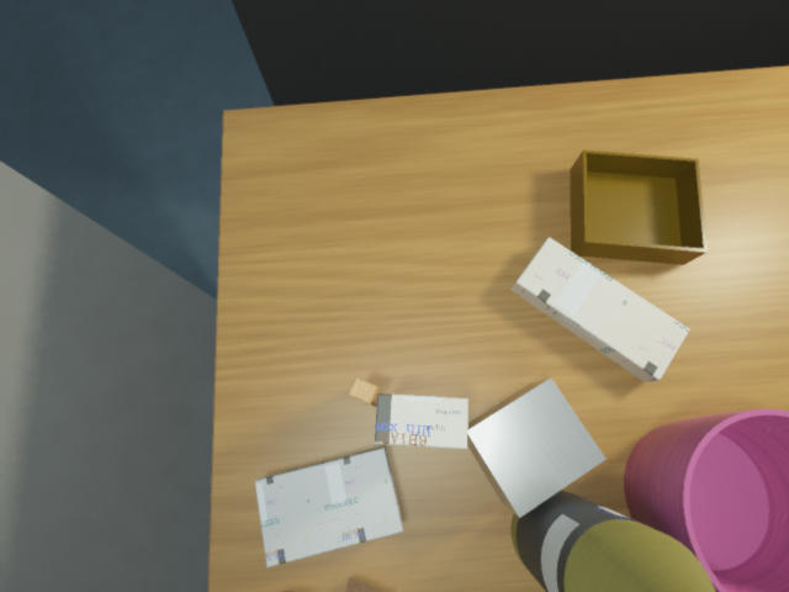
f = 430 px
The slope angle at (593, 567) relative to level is 63 deg.
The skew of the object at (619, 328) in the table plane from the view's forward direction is 50 deg.
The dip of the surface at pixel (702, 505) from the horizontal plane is 0 deg.
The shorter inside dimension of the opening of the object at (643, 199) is 7.9 cm.
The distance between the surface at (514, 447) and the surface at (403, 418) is 9.4 cm.
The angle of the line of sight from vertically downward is 16 deg.
